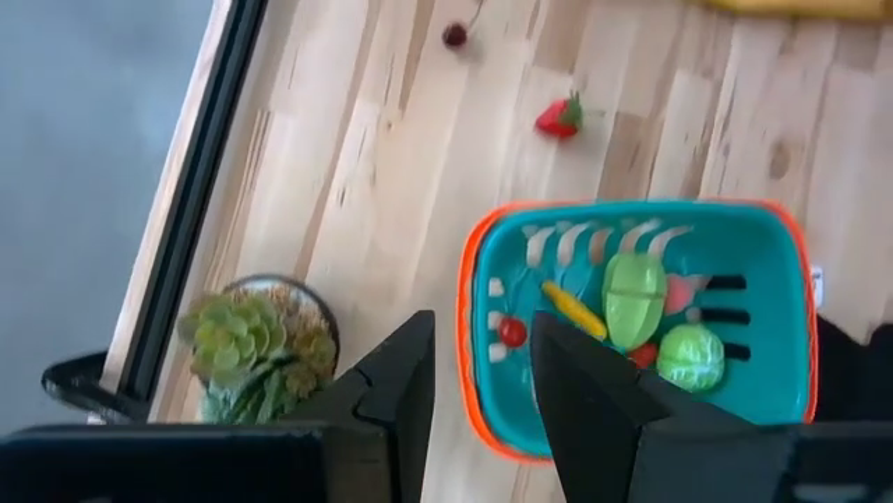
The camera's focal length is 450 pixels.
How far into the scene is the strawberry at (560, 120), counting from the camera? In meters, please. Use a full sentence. Measured from the camera, the strawberry at (560, 120) is 0.367 m away.
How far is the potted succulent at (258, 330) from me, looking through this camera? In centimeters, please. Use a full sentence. Seen from the camera, the potted succulent at (258, 330) lies at a depth of 30.1 cm.
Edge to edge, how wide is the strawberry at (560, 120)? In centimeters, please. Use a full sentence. To grasp the strawberry at (560, 120), the gripper must open about 3.6 cm.
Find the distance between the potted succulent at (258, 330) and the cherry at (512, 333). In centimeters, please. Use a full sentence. From the potted succulent at (258, 330) to the cherry at (512, 333) it is 18.9 cm.
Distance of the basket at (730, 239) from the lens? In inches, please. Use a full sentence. In this image, the depth of the basket at (730, 239) is roughly 13.2 in.
